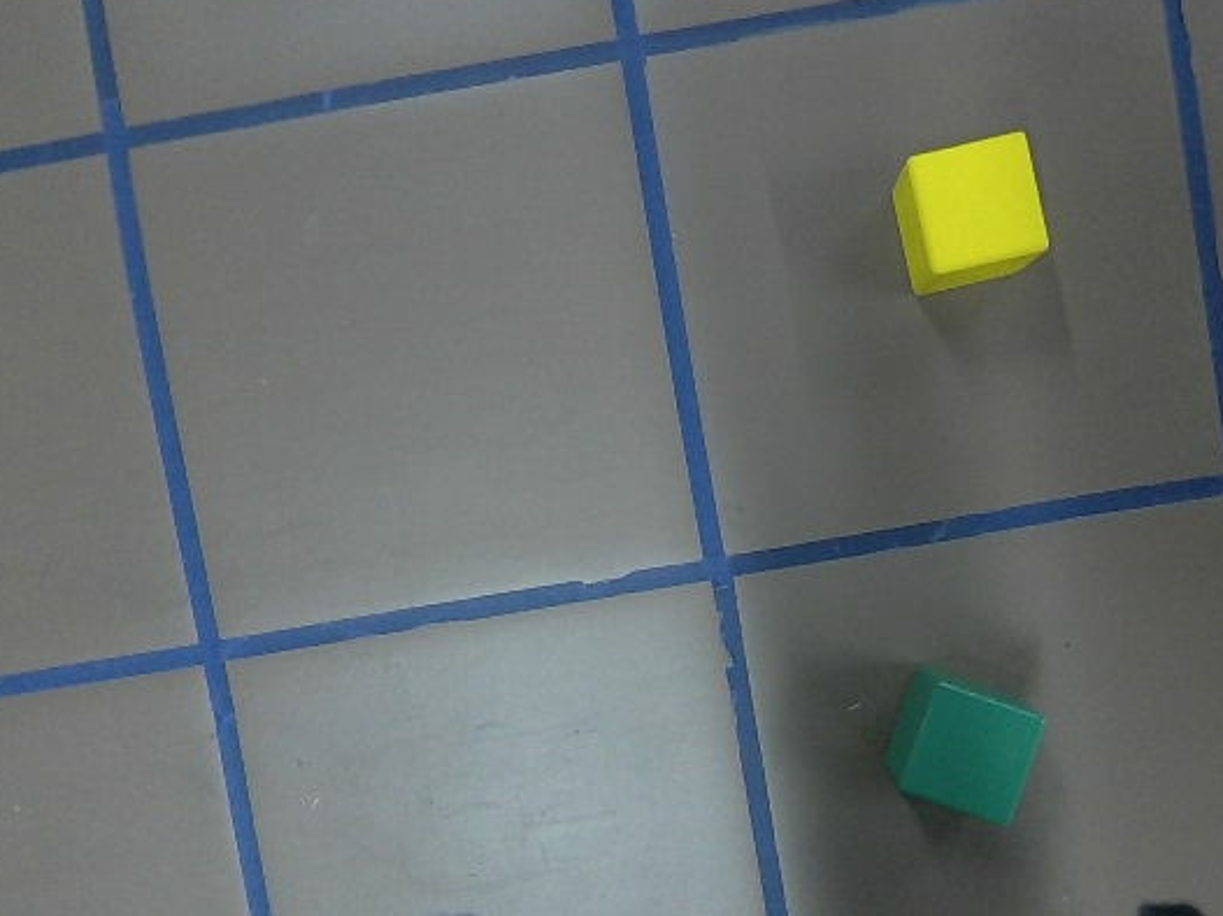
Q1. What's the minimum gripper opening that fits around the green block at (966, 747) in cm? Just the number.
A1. 5.8

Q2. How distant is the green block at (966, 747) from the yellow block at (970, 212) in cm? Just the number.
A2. 21.9

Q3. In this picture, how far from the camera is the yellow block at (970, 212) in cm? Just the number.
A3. 43.9

